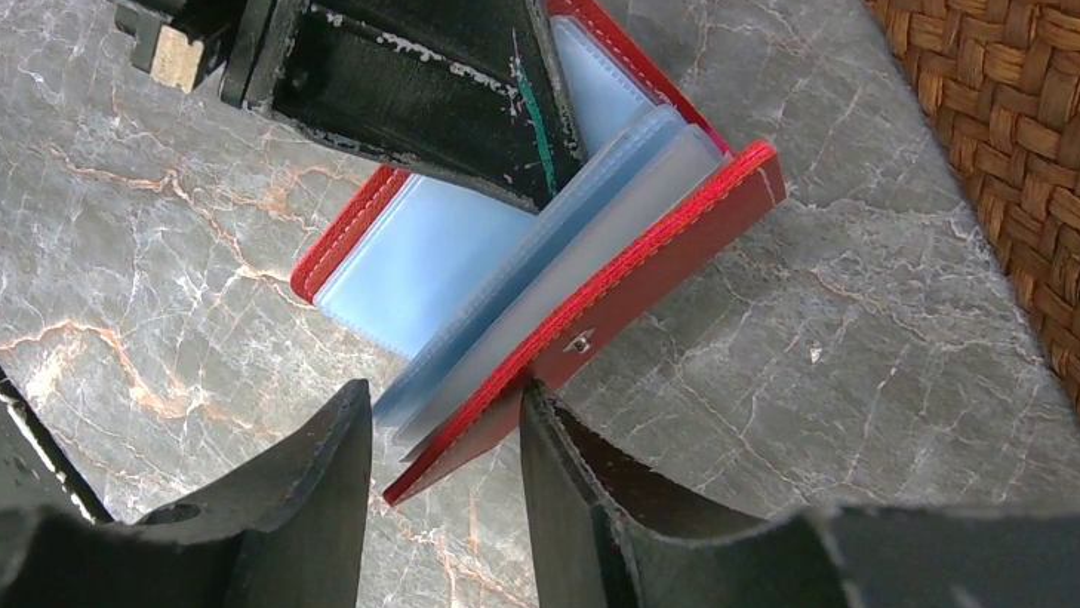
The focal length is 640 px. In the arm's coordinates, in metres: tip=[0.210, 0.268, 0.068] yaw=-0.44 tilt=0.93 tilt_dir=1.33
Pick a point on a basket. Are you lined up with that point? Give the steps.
Basket: pixel (981, 20)
Spot straight below the gripper: (446, 391)
Error right in the picture ≈ 0.116 m
Error up in the picture ≈ 0.084 m
Picture right, in the arm's axes = (cos(yaw), sin(yaw)) = (cos(-0.44), sin(-0.44)) = (0.905, -0.426)
Picture up, in the arm's axes = (-sin(yaw), cos(yaw)) = (0.426, 0.905)
Move = error right × picture right + error up × picture up = 0.116 × (0.905, -0.426) + 0.084 × (0.426, 0.905) = (0.141, 0.027) m
Target = tip + move = (0.210, 0.268) + (0.141, 0.027) = (0.351, 0.295) m
Distance to move = √(0.141² + 0.027²) = 0.144 m
Lined up (within 0.02 m)? 0.144 ≥ 0.02, so no
